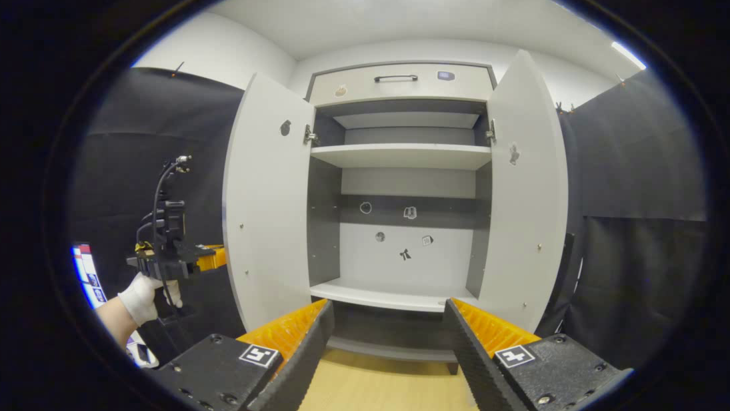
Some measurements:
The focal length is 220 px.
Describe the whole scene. A pale cabinet with dark grey parts stands with both of its doors open, showing mostly empty shelves and several small stickers. Two black and orange gripper fingers reach in from the bottom of the view, and at the left a gloved hand holds another black and orange device. Black sheeting covers the walls on both sides, and the floor is light yellowish wood.
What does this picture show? It shows a gripper's view of an open, mostly empty cabinet, with a gloved hand holding a black and orange device on the left.
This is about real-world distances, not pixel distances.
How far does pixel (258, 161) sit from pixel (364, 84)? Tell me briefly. That's roughly 386 mm.
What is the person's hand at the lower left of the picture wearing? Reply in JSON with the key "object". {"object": "white glove"}
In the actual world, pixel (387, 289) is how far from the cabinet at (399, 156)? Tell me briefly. Looks like 515 mm.
